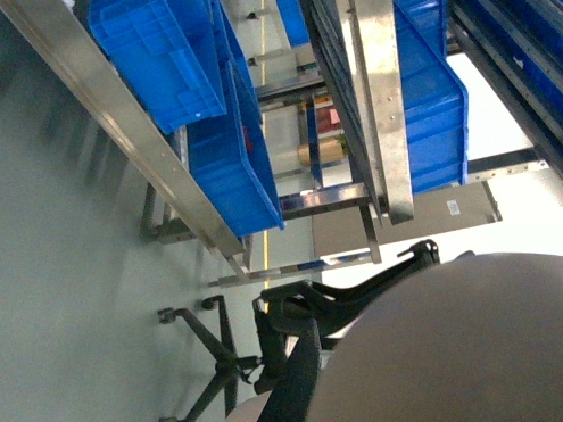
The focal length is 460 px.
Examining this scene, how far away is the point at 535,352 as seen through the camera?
2.66 inches

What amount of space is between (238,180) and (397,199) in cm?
48.1

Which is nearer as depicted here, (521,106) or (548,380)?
(548,380)

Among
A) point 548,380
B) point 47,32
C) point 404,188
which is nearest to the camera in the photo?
point 548,380

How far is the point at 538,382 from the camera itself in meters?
0.065

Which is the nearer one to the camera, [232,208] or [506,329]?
[506,329]

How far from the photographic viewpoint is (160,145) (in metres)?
1.118

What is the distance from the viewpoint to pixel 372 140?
45.29 inches

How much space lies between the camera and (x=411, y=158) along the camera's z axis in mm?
1253

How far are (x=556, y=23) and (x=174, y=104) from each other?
3.396 ft

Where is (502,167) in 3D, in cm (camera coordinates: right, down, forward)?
(72.8, -14.3, 147.3)

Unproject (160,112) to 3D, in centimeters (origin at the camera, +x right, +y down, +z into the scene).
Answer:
(-29.2, -24.1, 113.2)

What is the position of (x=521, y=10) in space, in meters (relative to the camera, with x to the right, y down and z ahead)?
(0.776, -0.650, 1.447)

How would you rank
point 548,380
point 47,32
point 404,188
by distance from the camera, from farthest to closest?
point 404,188 > point 47,32 > point 548,380

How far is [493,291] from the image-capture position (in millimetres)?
77

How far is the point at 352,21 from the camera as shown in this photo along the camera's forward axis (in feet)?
2.859

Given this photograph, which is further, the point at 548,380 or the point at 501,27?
the point at 501,27

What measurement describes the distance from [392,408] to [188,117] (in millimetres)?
1154

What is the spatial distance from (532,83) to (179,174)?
1.194 metres

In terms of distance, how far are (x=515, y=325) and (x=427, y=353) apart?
1.5 centimetres

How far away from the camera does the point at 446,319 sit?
0.252ft

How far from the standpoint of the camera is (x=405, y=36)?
1.280 meters

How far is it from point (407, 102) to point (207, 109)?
50.0 centimetres
